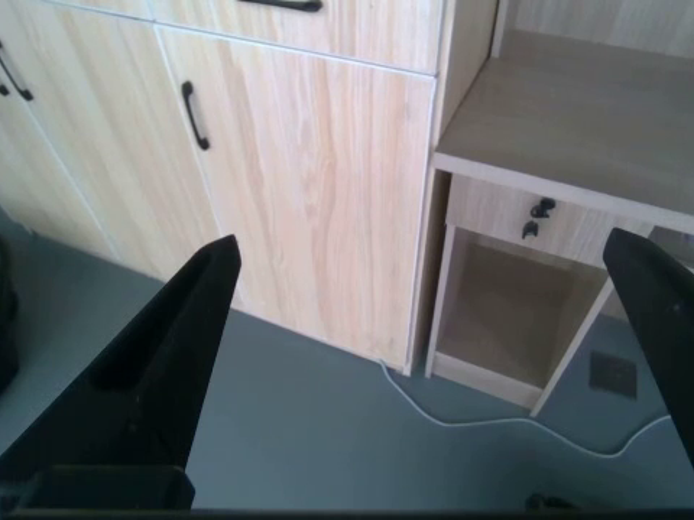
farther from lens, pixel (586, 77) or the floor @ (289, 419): The floor @ (289, 419).
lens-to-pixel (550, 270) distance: 106.3 centimeters.
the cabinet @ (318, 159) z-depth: 68.1 centimeters.
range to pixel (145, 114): 76.5 centimeters.
